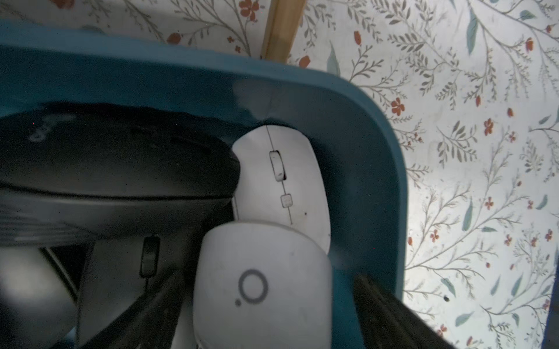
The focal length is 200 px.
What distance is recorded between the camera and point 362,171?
0.348 feet

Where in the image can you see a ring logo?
(263,286)

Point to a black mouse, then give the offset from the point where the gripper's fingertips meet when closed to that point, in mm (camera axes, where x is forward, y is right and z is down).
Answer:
[115, 157], offset (-28, -55, -55)

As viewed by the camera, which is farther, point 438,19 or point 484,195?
point 484,195

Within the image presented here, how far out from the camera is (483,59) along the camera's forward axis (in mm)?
198

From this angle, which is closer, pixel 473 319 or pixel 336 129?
pixel 336 129

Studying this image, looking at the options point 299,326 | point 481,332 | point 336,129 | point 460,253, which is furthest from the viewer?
point 481,332

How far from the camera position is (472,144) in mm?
203

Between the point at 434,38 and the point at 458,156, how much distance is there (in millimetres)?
109

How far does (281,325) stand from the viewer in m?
0.070

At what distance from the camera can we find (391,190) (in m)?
0.093

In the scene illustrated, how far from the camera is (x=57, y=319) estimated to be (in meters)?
0.089

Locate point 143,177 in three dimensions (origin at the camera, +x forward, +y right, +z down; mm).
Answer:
(68, -44, 2)

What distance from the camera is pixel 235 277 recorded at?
7.4 centimetres

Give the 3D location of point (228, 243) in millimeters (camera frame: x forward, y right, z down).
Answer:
(77, -17, 27)

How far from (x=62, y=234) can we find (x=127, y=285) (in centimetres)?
4.4

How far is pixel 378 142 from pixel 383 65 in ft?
0.357

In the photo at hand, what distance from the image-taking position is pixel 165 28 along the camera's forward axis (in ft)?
0.370
